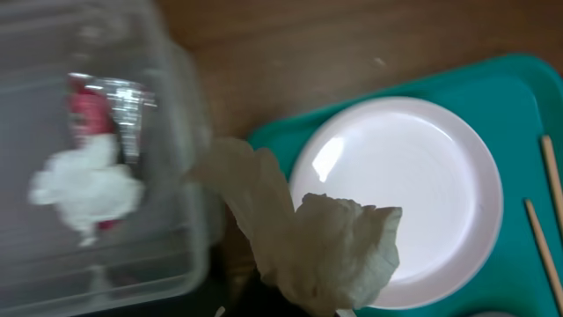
Work out where to send the fingers, relative to themselves, to reach the teal tray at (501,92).
Options: 8.1 inches left, then 0.5 inches up, then 7.6 inches forward | 8.1 inches right, then 0.5 inches up, then 7.6 inches forward
8.1 inches right, then 0.5 inches up, then 7.6 inches forward
How far do I shift left or right to line up with the plate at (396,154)?
Options: 4.1 inches left | 4.1 inches right
4.1 inches right
